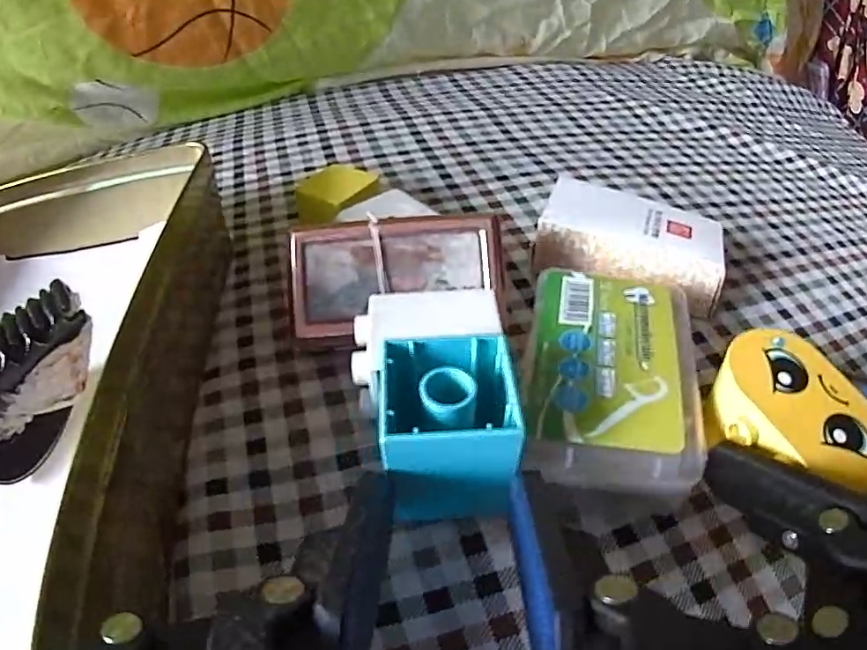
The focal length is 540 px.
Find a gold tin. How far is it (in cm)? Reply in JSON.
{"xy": [149, 314], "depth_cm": 13.6}
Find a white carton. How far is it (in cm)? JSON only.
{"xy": [632, 244], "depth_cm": 19.4}
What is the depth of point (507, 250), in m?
0.230
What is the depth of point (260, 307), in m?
0.204
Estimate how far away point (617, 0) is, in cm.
39.0
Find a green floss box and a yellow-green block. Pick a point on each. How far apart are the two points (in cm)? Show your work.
Green floss box: at (605, 385), depth ~ 14.2 cm
Yellow-green block: at (338, 191), depth ~ 22.3 cm
Difference in the image plane ~ 12.0 cm
Depth difference = 22.3 - 14.2 = 8.1 cm
Total distance = sqrt(difference in the image plane**2 + depth difference**2) = sqrt(12.0**2 + 8.1**2) = 14.5 cm
